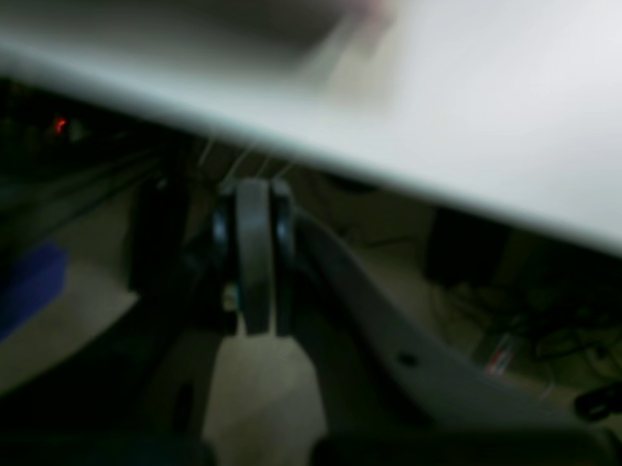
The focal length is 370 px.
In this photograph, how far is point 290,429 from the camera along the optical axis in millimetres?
1167

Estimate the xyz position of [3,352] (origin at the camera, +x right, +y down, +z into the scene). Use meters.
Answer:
(-0.926, 0.361, 0.986)

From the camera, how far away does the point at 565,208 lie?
0.173m

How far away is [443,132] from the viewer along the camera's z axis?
0.505ft

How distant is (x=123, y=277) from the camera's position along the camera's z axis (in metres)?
0.957

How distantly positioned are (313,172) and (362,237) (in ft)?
0.720

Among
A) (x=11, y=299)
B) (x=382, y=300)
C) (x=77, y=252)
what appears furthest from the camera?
(x=77, y=252)

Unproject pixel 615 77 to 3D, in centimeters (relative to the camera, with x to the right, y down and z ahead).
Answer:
(11.8, -6.1, 15.8)

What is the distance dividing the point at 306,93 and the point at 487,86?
0.070 meters

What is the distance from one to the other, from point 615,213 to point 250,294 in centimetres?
17.3

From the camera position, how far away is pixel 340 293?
0.238 feet

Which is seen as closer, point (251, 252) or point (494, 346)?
point (251, 252)

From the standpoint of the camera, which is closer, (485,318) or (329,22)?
(329,22)

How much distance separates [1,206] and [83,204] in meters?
0.115

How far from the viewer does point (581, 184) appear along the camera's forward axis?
0.170 m

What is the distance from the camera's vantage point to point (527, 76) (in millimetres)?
152

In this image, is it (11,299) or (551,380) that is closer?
(11,299)

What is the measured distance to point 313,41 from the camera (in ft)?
0.442

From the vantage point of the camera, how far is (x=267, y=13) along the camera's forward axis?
0.129m

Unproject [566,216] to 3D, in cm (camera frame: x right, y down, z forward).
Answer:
(11.1, -0.7, 17.4)

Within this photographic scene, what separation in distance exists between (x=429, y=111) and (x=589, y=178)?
0.256 feet

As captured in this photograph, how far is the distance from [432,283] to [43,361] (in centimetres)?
117.0

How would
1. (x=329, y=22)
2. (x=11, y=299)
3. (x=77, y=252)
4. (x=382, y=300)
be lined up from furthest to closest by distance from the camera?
(x=77, y=252)
(x=11, y=299)
(x=329, y=22)
(x=382, y=300)
